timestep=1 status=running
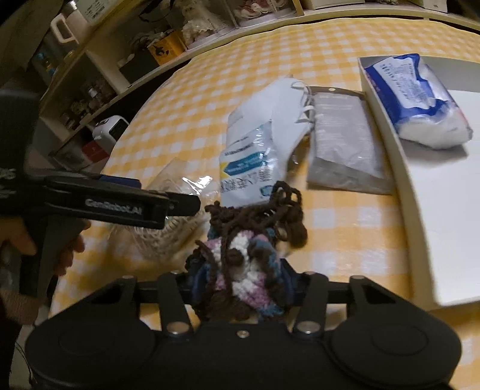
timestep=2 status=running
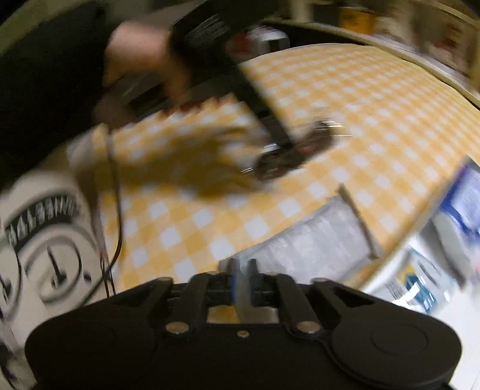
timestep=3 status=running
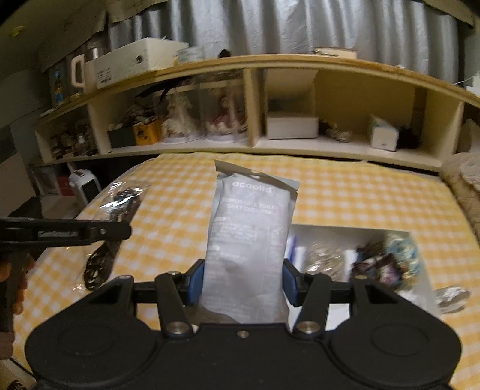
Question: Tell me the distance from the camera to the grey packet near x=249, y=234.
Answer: Around 13.3 cm.

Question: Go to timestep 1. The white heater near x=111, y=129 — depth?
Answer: Estimated at 63.5 cm.

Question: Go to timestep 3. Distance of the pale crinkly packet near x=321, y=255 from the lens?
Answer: Around 33.1 cm.

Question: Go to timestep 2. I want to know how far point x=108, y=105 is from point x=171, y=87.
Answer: Estimated: 6.1 cm.

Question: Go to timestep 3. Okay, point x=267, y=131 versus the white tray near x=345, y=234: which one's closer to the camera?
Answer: the white tray near x=345, y=234

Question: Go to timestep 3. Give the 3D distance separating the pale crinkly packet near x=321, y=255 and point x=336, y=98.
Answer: Around 67.4 cm.

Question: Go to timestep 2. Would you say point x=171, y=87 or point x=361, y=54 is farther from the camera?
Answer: Point x=361, y=54 is deeper.

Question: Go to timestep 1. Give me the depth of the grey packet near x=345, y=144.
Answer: 18.9 cm.

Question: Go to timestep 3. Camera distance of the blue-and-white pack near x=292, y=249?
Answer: The blue-and-white pack near x=292, y=249 sits about 34.7 cm away.

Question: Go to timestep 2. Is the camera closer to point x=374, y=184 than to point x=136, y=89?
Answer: no

